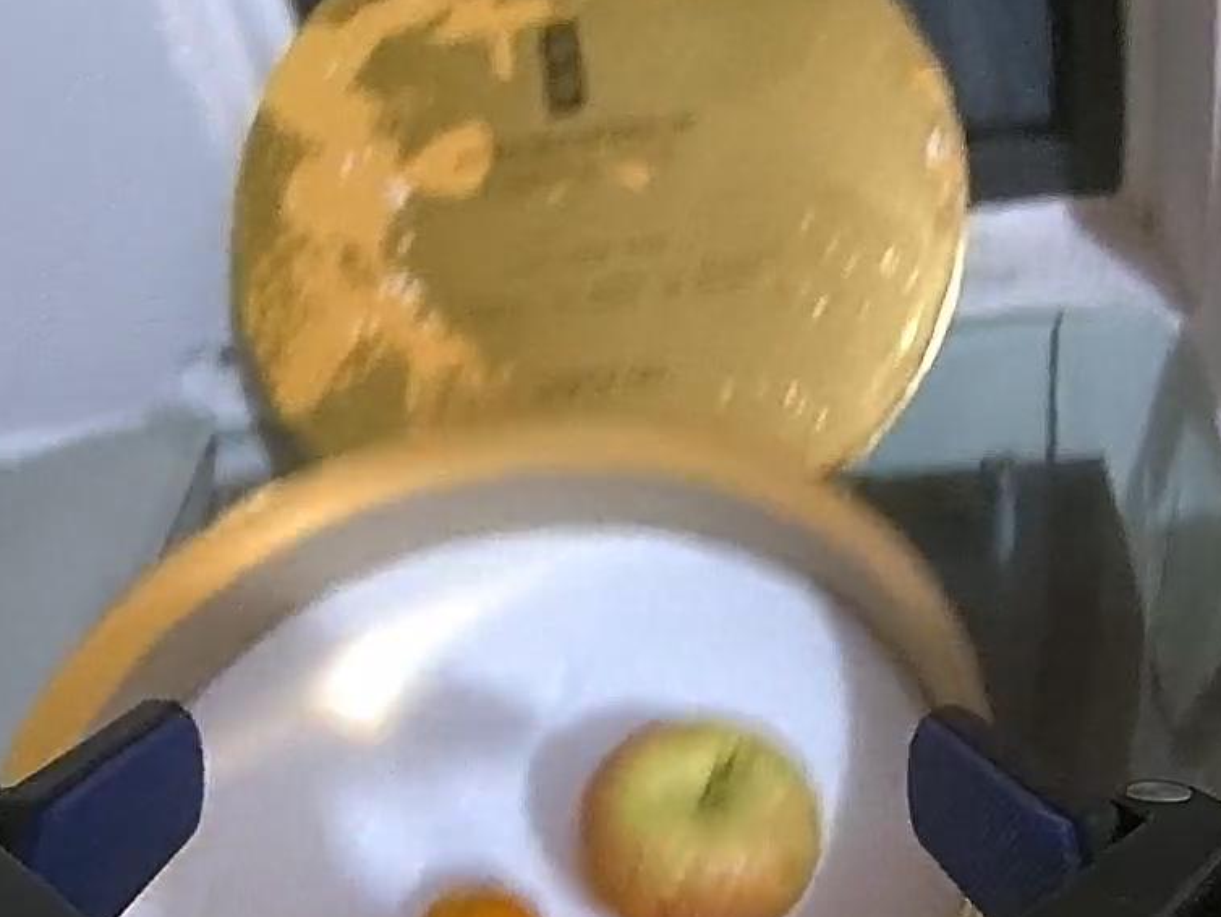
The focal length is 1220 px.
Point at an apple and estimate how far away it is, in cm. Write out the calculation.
Position in the image: (705, 838)
Edges: (582, 831), (820, 831)
Size in the image = 820 − 582 = 238 px
Real size ≈ 7.4 cm
Distance from the camera = focal length × real size ÷ size in the image = 1220 × 7.4 ÷ 238 = 37.9 cm
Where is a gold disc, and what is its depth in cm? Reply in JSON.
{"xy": [614, 143], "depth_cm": 56.5}
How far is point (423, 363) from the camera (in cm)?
57.8
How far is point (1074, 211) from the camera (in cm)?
69.7
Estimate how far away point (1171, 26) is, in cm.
56.2
